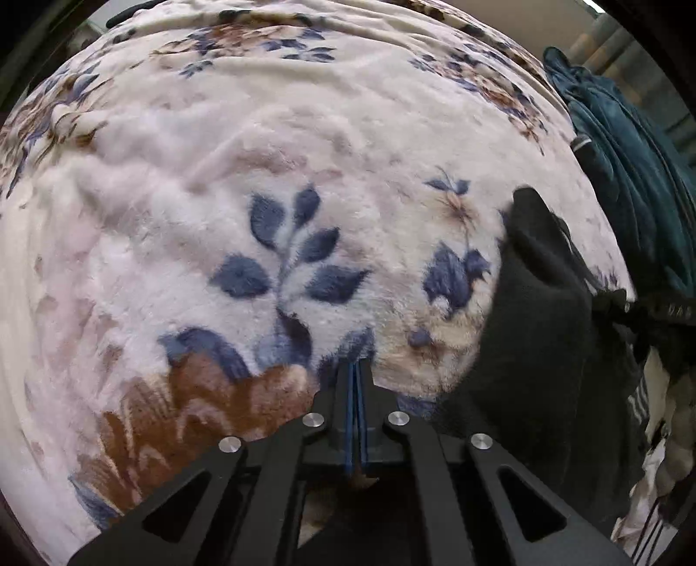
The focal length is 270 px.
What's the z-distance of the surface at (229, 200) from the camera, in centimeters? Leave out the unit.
11.3
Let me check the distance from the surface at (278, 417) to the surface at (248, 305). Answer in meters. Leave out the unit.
0.047
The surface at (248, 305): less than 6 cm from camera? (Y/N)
N
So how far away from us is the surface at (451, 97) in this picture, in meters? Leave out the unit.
0.202
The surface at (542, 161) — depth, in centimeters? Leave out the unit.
22.1
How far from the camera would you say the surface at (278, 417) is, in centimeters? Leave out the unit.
9.7
